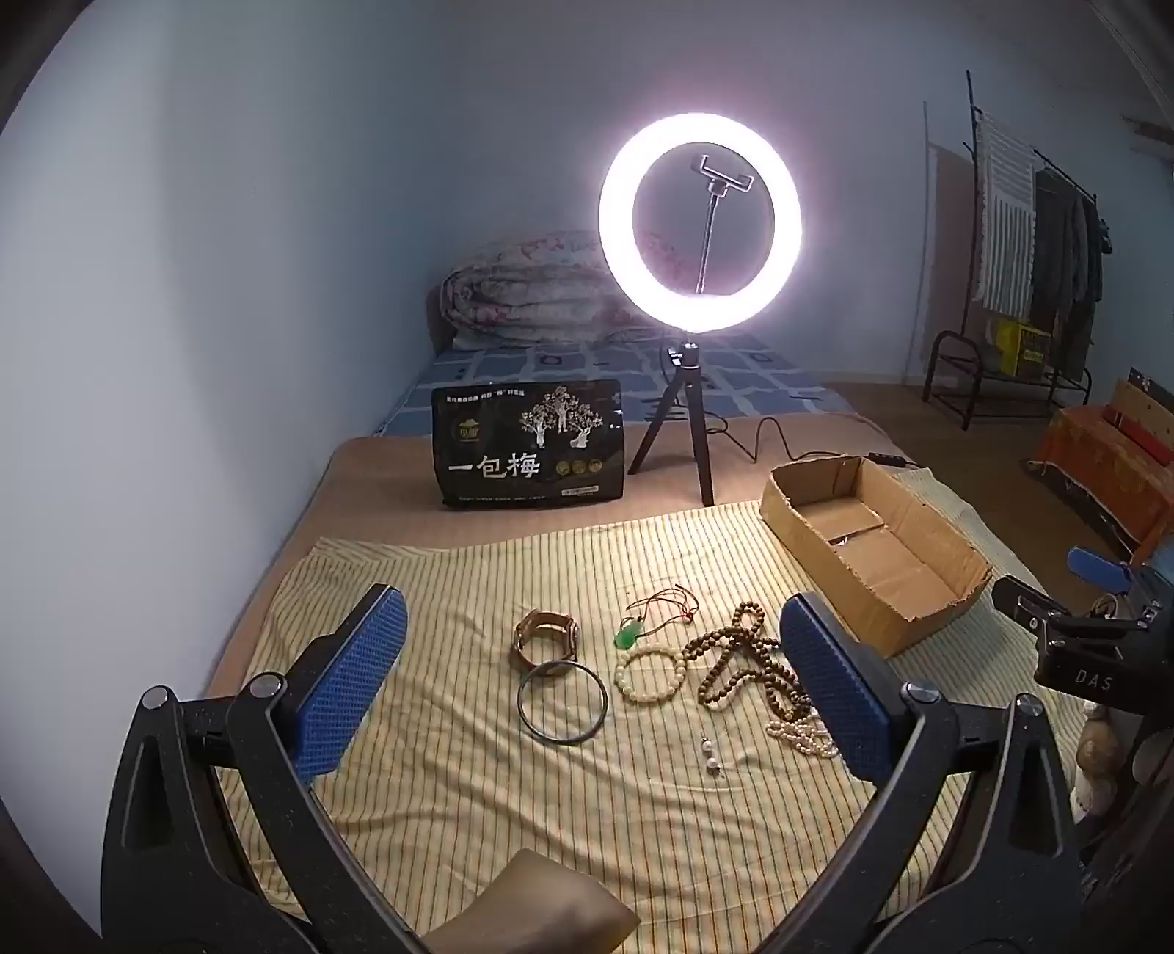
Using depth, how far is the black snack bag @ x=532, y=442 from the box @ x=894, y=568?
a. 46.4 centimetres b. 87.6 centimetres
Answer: a. 46.4 centimetres
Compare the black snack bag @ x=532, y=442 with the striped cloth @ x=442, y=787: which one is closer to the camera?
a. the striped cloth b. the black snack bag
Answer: a. the striped cloth
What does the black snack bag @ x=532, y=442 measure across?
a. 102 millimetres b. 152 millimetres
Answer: b. 152 millimetres
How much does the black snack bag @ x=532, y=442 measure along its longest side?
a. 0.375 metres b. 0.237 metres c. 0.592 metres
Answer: b. 0.237 metres
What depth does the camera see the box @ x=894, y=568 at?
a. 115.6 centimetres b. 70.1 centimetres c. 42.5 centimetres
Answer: c. 42.5 centimetres
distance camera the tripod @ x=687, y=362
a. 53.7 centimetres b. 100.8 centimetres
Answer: a. 53.7 centimetres
